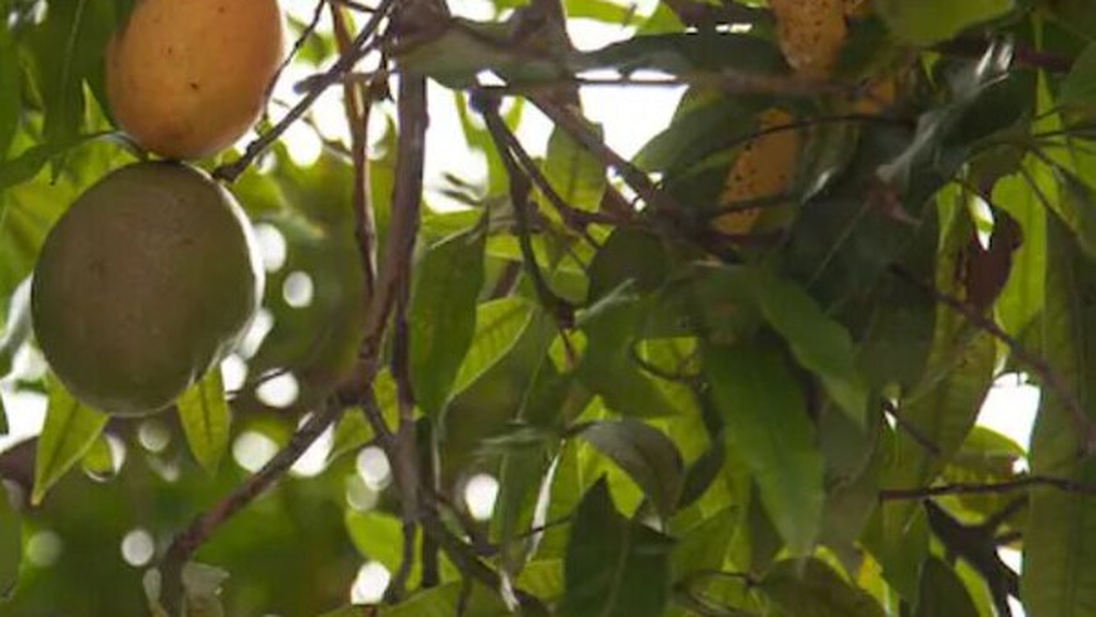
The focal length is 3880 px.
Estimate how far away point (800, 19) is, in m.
1.359
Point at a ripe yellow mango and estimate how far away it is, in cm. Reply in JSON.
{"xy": [196, 54], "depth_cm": 147.7}
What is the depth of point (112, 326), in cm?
143.2
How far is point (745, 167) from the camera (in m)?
1.385
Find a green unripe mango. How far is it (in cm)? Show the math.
Position in the image: (143, 286)
Endpoints: (81, 400), (205, 174)
Size in pixels = √((205 - 81)² + (400 - 174)²) = 258 px
True size ≈ 9.6 cm
Distance from the camera = focal length · true size / size in pixels = 3880 · 9.6 / 258 = 144.4 cm
